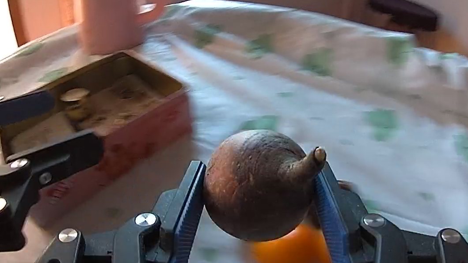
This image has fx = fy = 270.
the worktop at column 298, row 76 / the round brown fruit at column 254, row 190 distance: 287 millimeters
camera range to the worktop: 367 millimeters
the round brown fruit est. width: 44 millimeters
